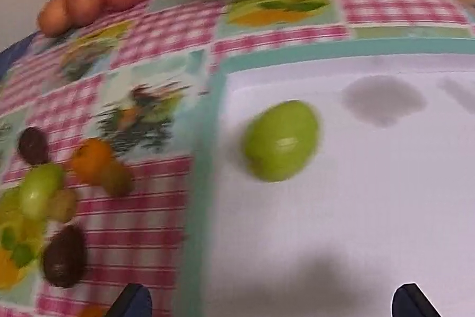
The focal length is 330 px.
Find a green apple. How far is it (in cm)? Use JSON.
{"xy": [281, 140], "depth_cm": 16.9}
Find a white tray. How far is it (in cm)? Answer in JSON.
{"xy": [430, 285], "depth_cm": 15.1}
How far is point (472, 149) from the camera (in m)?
0.181
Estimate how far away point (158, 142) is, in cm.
23.7
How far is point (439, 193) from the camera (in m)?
0.173
